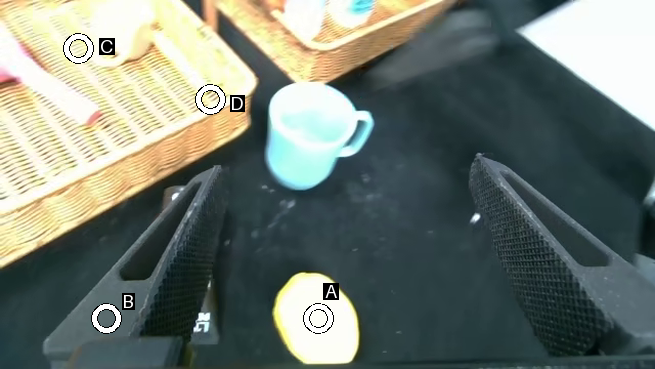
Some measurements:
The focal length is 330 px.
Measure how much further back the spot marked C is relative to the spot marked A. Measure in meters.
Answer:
About 0.126 metres.
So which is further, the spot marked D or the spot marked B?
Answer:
The spot marked D.
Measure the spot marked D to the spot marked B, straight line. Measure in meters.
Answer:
About 0.366 metres.
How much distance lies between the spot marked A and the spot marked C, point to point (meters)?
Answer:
About 0.406 metres.
